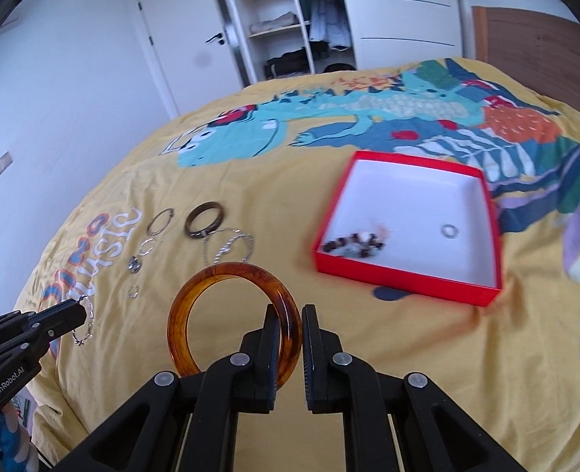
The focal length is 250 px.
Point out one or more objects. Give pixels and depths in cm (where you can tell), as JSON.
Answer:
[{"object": "amber bangle", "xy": [221, 288]}, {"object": "red box", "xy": [404, 274], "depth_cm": 21.1}, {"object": "small ring", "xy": [449, 231]}]

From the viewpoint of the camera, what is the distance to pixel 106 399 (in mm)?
186

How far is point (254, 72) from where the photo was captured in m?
1.333

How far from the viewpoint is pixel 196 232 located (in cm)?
36.5

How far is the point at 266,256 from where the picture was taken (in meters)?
0.304

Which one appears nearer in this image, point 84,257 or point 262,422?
point 262,422

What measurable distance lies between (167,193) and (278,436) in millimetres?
509

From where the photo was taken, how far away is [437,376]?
0.159 metres

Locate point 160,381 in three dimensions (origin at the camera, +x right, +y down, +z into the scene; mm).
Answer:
(-41, 46, 60)

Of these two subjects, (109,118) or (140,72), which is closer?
(109,118)

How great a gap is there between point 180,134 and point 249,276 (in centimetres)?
93.7

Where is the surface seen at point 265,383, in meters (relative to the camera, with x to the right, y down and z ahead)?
(-0.008, 0.047, 0.069)

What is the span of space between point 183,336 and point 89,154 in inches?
76.99

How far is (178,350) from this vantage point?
0.373 ft

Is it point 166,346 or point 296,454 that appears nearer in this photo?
point 296,454

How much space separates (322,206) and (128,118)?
85.47 inches

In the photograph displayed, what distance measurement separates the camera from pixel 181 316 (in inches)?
4.77

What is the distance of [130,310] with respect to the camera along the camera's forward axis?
0.286m
